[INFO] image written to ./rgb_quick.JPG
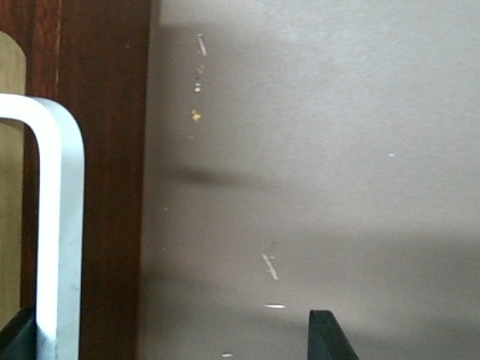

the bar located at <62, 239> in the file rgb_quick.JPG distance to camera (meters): 0.131
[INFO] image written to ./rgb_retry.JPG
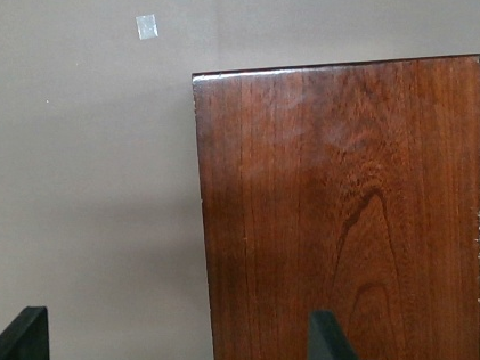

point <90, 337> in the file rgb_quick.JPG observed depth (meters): 0.239
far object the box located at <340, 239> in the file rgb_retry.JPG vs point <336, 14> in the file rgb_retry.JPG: point <336, 14> in the file rgb_retry.JPG
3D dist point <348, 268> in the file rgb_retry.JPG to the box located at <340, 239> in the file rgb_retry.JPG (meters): 0.029
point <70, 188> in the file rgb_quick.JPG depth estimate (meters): 0.132
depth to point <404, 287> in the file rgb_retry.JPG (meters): 0.428
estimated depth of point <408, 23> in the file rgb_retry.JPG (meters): 0.587
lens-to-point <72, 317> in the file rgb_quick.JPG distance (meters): 0.139
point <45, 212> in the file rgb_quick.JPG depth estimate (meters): 0.131
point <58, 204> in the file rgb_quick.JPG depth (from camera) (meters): 0.129
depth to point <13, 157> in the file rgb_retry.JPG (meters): 0.571
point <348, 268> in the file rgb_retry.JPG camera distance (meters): 0.419
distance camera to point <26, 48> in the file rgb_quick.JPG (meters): 0.168
